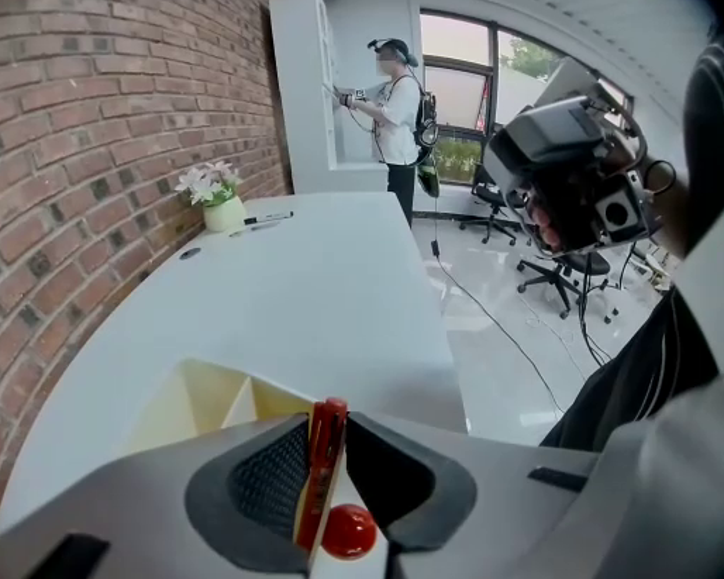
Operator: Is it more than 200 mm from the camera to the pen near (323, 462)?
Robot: no
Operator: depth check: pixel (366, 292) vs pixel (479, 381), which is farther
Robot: pixel (479, 381)
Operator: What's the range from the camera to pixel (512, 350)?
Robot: 1064 mm
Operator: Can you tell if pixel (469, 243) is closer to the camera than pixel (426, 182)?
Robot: no
